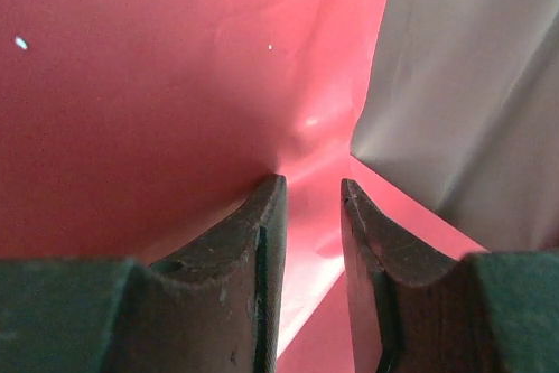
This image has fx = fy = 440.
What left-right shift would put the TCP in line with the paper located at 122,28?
Left 3.9 centimeters
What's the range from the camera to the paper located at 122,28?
8.9 centimeters
